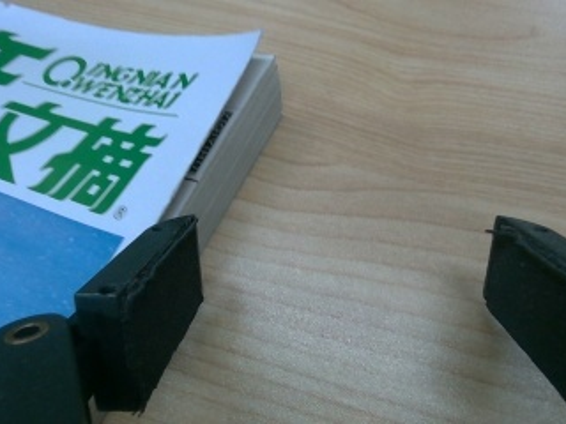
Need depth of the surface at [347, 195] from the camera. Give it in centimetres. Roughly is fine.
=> 13
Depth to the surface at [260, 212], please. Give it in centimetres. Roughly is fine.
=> 13
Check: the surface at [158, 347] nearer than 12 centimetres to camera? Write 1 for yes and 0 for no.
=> 1
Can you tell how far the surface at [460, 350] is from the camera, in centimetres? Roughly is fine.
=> 10
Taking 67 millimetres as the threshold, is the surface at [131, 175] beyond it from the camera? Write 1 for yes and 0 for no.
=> 1
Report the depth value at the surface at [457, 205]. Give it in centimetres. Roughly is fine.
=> 12
